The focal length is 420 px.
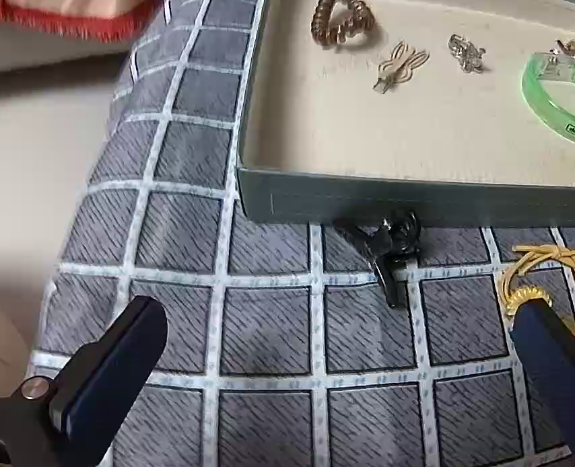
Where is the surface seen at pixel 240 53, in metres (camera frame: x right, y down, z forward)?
(-0.031, -0.109, 0.238)

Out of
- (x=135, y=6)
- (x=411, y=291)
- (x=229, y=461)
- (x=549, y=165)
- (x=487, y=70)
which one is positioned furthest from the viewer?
(x=135, y=6)

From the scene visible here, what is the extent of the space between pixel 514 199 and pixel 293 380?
11.3 centimetres

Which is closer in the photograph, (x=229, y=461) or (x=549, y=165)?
(x=229, y=461)

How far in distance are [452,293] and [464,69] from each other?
150 millimetres

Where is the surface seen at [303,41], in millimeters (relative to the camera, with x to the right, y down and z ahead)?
(8, -119, 240)

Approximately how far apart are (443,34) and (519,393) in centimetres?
23.4

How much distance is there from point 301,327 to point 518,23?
295 mm

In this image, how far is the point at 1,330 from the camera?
0.515m

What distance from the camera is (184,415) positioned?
0.459ft

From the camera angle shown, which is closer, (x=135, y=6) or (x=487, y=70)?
(x=487, y=70)

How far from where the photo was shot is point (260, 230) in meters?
0.180

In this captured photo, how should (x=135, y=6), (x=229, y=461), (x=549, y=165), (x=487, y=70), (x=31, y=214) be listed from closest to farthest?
1. (x=229, y=461)
2. (x=549, y=165)
3. (x=487, y=70)
4. (x=135, y=6)
5. (x=31, y=214)

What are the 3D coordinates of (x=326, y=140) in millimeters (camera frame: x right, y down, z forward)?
(19, -45, 199)

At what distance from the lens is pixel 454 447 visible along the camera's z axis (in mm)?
130

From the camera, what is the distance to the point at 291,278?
16.8cm

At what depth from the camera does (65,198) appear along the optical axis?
2.839 ft

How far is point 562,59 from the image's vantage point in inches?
8.64

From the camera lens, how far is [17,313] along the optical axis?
0.725 m

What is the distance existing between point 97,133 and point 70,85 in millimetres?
235

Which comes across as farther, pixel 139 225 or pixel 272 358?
pixel 139 225

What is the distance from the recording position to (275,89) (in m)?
0.215

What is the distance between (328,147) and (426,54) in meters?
0.105
